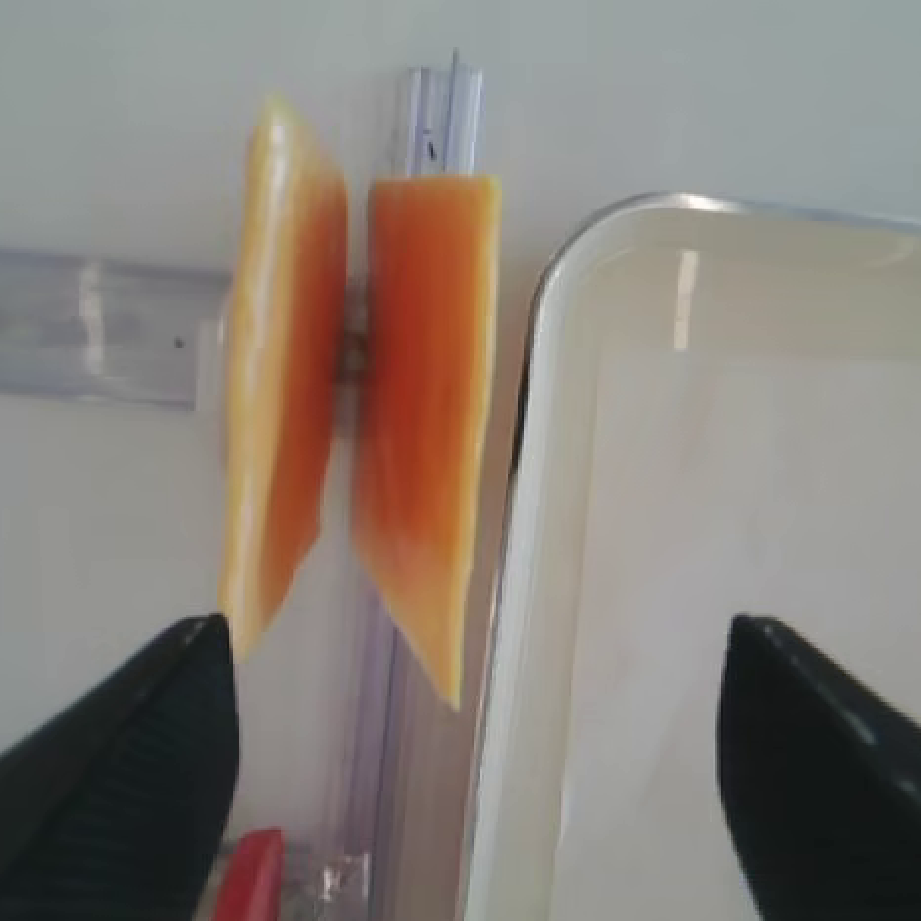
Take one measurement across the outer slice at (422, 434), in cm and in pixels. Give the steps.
Physical span ≈ 8.7 cm
Endpoints: (410, 644), (437, 177)
Apparent span = √((437 - 410)² + (644 - 177)²) = 468 px
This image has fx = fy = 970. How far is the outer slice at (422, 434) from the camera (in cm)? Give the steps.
Distance = focal length · physical span / apparent span = 970 · 8.7 / 468 = 18.0 cm
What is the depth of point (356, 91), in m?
0.231
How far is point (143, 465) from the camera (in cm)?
24.6
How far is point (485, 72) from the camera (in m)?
0.231
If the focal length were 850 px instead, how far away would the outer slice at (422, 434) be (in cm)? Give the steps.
Distance = focal length · physical span / apparent span = 850 · 8.7 / 468 = 15.8 cm
